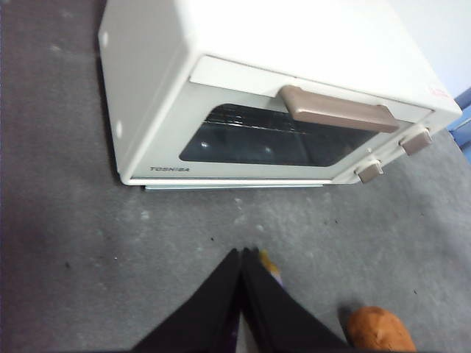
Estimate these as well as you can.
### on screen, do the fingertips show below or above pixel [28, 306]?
In the photo, the fingertips are above pixel [28, 306].

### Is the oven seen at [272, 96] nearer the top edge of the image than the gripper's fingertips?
Yes.

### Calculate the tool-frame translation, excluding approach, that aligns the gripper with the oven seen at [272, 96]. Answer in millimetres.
Move the gripper 24 millimetres to the right and 38 millimetres up.

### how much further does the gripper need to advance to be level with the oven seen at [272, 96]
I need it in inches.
6.5 inches more.

